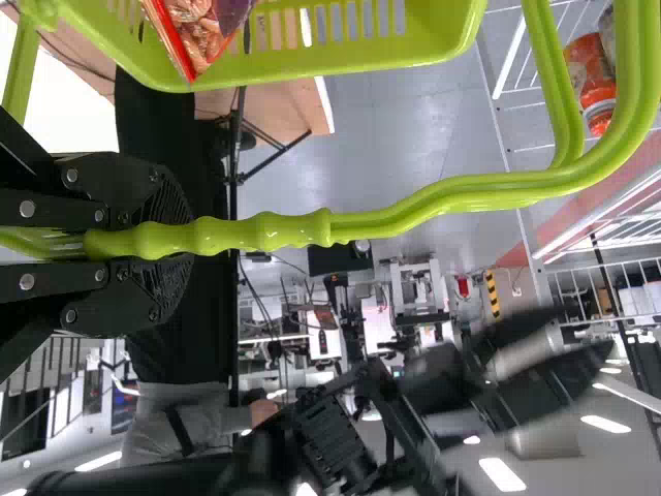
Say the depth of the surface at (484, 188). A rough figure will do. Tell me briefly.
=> The camera is 0.15 m from the surface at (484, 188).
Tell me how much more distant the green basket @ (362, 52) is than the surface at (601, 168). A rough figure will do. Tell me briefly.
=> The green basket @ (362, 52) is 0.20 m farther back.
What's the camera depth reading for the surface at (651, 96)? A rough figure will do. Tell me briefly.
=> It's 0.14 m away.
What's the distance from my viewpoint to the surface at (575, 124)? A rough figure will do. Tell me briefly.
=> Approximately 0.17 m.
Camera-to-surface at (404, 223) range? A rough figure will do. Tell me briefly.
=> About 0.16 m.
